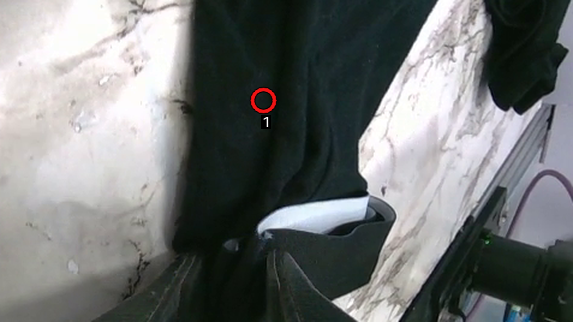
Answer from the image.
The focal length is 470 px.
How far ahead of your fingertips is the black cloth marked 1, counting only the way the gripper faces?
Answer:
1 inch.
